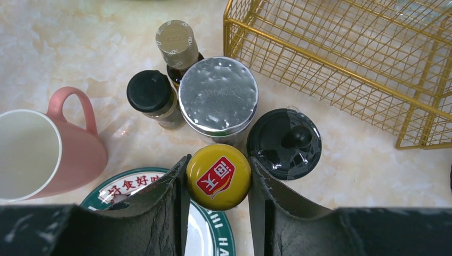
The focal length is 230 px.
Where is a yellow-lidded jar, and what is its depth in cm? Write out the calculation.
Position in the image: (218, 169)
Endpoints: (218, 144), (218, 210)
Span in pixels = 210 - 144 = 66 px
True span ≈ 3.2 cm
Depth = focal length × true span / span in pixels = 230 × 3.2 / 66 = 11.2 cm
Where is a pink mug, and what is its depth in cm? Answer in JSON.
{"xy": [52, 151], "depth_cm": 27.8}
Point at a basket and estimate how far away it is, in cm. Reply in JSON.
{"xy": [358, 52], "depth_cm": 32.6}
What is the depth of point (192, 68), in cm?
16.5
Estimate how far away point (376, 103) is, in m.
0.312
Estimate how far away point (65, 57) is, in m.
0.328
